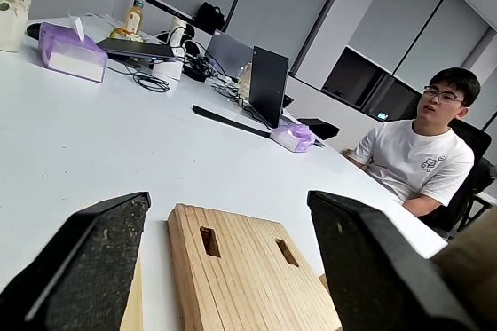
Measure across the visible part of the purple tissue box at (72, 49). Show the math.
Real size ~ 7.5 cm
Edges: (66, 72), (76, 34)
Size in pixels = sqrt((76 - 66)**2 + (72 - 34)**2) = 39 px
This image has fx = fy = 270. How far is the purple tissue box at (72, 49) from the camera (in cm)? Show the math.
Depth = focal length * real size / size in pixels = 270 * 7.5 / 39 = 51.9 cm
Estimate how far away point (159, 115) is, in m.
0.54
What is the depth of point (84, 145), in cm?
32.3
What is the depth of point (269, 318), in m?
0.19
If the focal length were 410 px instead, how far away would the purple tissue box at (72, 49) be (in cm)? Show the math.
Depth = focal length * real size / size in pixels = 410 * 7.5 / 39 = 78.8 cm
